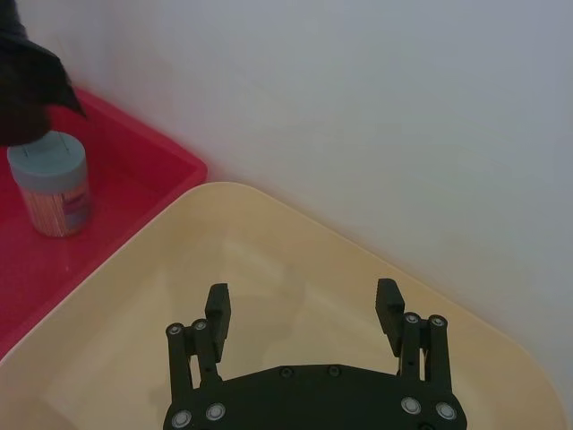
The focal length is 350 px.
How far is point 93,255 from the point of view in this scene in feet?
0.977

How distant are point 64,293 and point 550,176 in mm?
299

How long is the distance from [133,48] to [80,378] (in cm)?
26.5

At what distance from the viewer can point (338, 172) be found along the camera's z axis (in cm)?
29.3

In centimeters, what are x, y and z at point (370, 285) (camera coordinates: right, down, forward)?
(7.5, 6.4, 32.2)

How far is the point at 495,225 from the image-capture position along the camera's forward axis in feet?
0.826

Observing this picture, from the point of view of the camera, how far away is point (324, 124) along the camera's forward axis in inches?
10.74

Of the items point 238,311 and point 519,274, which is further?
point 238,311

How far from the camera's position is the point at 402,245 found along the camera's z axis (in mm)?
304

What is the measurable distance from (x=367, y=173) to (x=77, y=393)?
0.838 ft

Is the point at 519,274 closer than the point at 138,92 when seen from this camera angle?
Yes

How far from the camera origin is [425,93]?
22.3 cm

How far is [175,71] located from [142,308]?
20.3cm

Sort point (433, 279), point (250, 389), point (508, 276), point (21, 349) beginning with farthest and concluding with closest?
point (433, 279) → point (508, 276) → point (21, 349) → point (250, 389)

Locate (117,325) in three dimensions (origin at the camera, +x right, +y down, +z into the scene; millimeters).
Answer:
(-127, 83, 261)

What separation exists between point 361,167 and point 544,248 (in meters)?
0.141

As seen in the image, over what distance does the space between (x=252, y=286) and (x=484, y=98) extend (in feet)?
0.775

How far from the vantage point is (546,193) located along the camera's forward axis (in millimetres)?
222

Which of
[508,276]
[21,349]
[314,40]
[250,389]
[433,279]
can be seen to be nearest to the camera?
[250,389]

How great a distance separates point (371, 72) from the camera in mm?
232

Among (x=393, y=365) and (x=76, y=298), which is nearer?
(x=76, y=298)

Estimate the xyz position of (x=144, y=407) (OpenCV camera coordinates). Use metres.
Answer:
(-0.099, 0.133, 0.241)

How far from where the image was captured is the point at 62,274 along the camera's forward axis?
0.281 m
